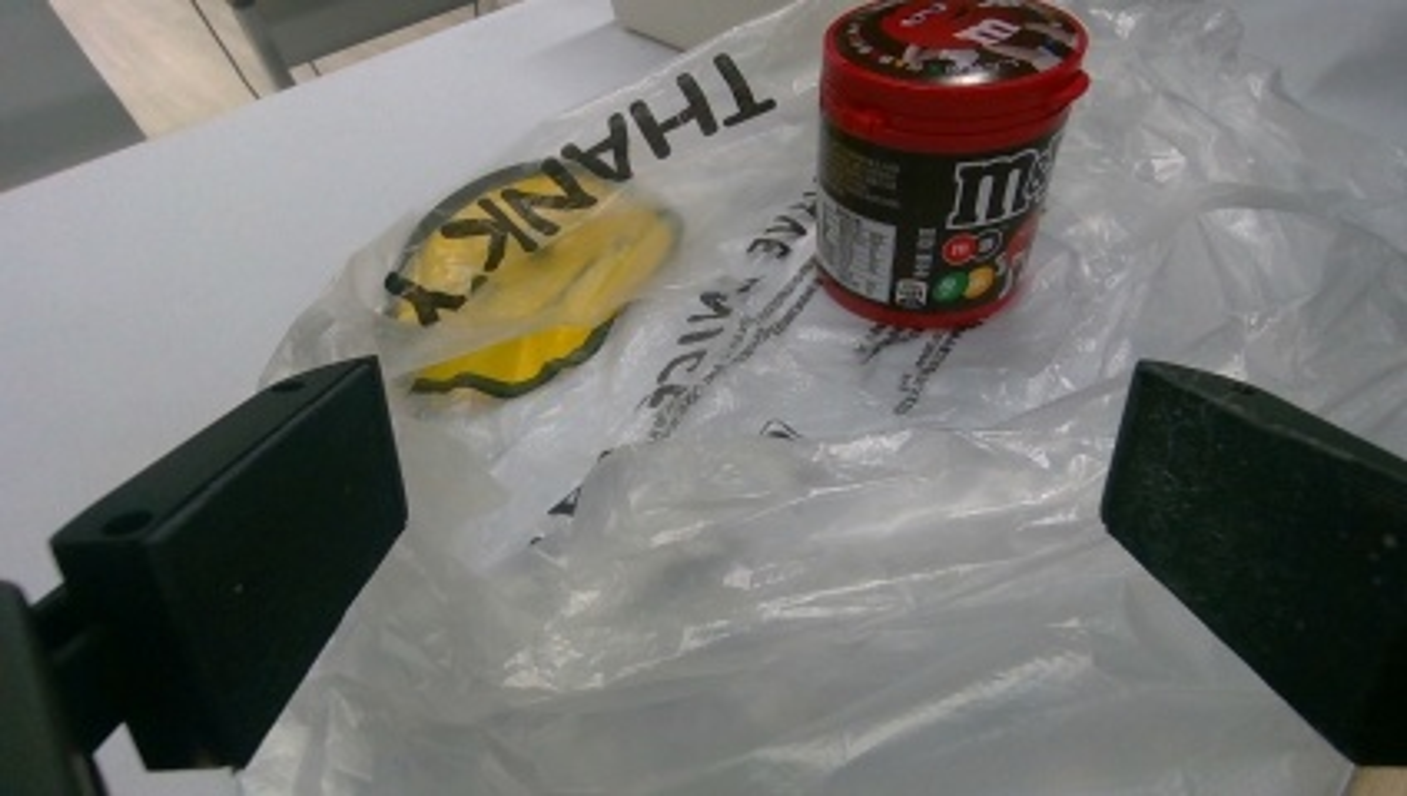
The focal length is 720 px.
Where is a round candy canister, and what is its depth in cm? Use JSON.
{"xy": [954, 81], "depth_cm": 16.5}
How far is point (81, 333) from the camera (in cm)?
25.5
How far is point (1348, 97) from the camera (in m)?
0.286
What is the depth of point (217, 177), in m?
0.332
